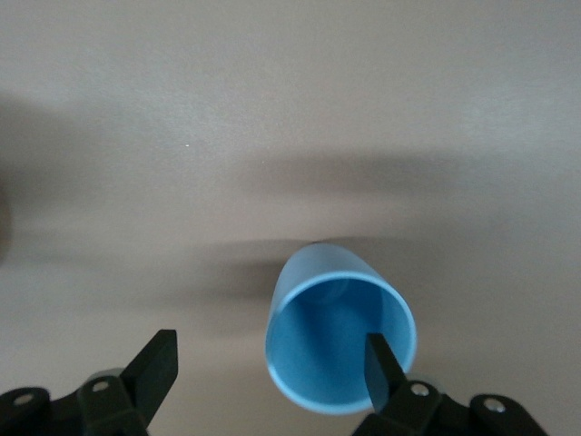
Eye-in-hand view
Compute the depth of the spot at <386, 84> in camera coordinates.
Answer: 258 mm.
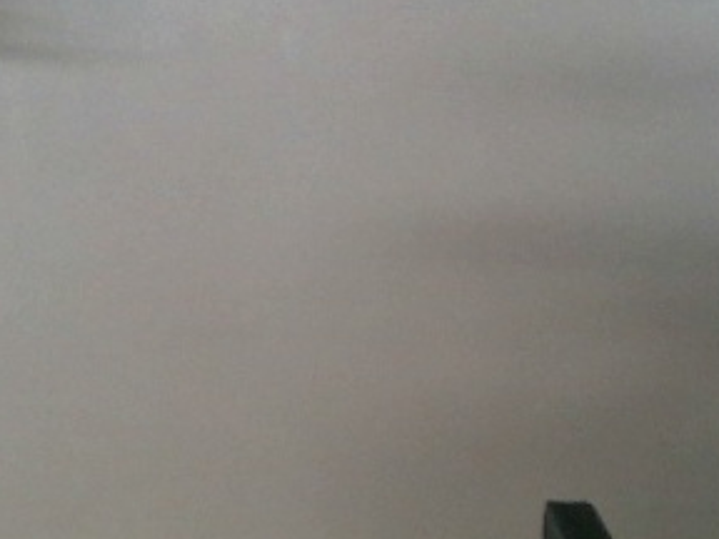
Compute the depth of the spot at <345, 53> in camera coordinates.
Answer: 568 mm.
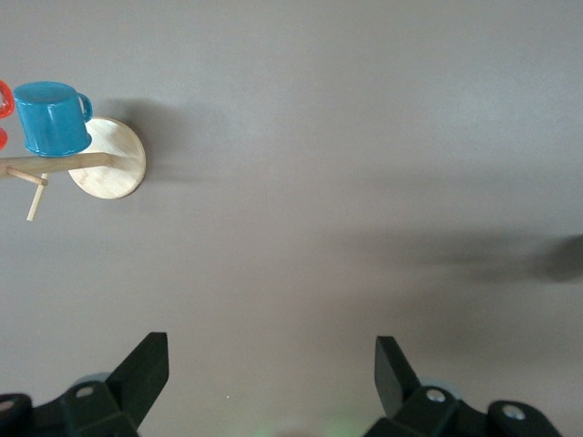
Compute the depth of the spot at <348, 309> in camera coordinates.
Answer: 620 mm.
